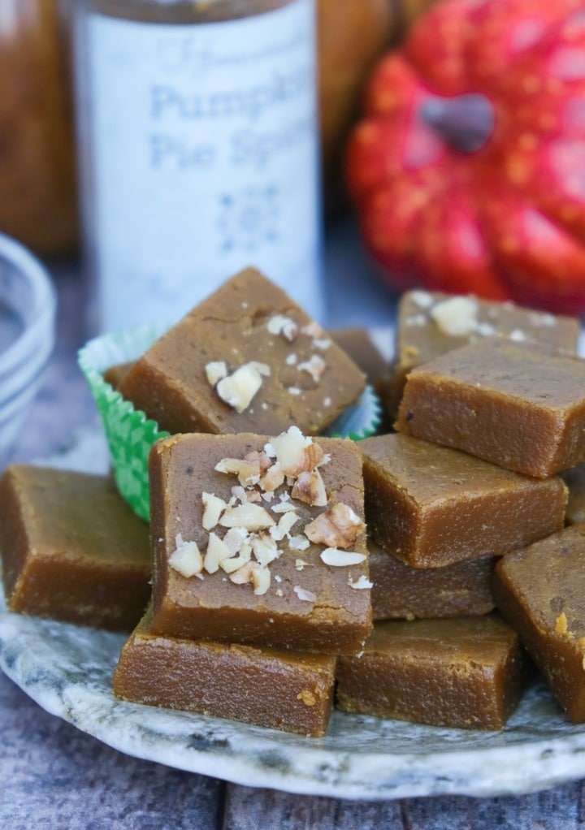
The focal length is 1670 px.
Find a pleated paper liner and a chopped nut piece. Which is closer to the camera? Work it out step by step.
Pleated paper liner: pixel (146, 429), depth ~ 26.0 cm
Chopped nut piece: pixel (335, 527), depth ~ 23.3 cm
Comparison: 23.3 < 26.0
Closer: chopped nut piece
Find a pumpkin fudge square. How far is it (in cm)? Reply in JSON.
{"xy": [244, 366], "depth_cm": 25.8}
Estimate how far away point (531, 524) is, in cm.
24.6
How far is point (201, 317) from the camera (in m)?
0.262
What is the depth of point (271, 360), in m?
0.263
